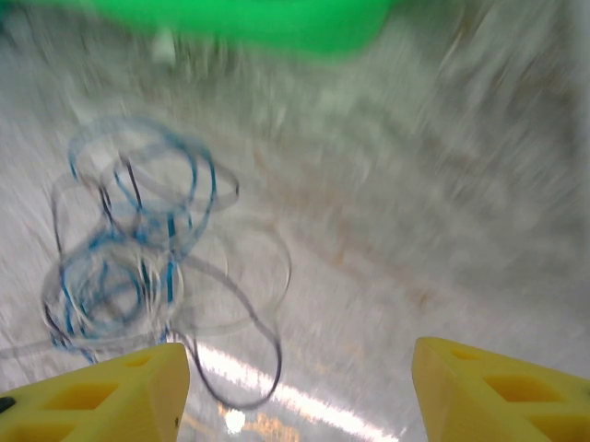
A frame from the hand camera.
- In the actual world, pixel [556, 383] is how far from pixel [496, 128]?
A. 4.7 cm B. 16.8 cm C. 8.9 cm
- B. 16.8 cm
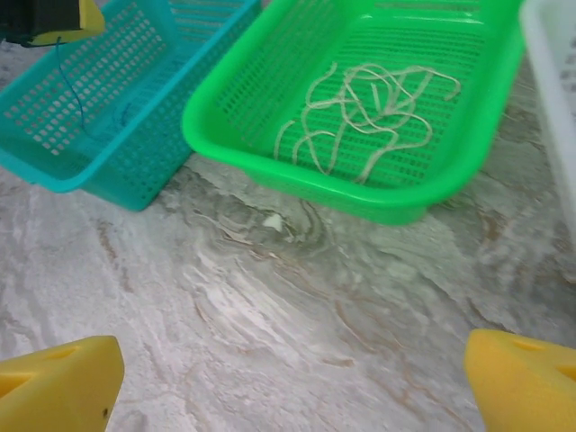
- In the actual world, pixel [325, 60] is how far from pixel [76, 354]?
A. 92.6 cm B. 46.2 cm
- B. 46.2 cm
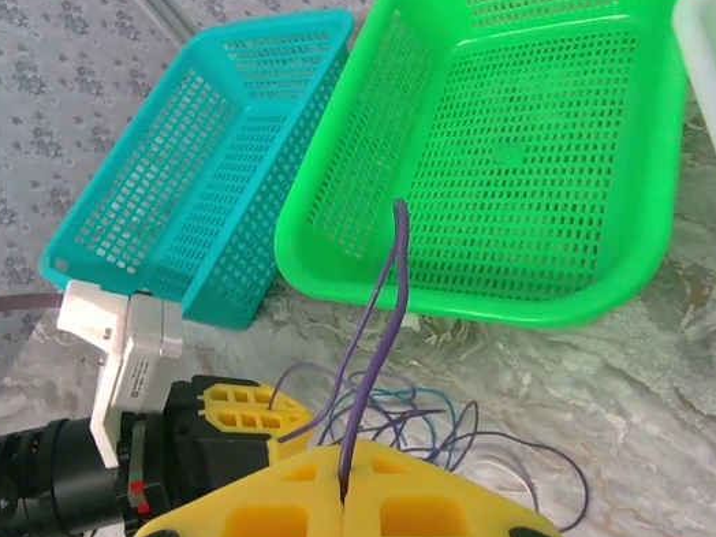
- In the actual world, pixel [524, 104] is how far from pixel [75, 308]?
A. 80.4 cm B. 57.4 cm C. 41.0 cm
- C. 41.0 cm
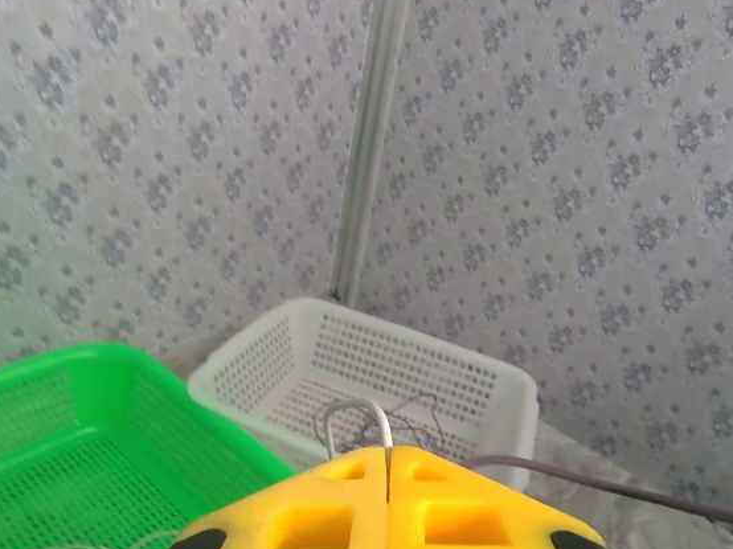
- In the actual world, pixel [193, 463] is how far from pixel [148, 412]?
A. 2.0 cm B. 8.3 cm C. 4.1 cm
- B. 8.3 cm
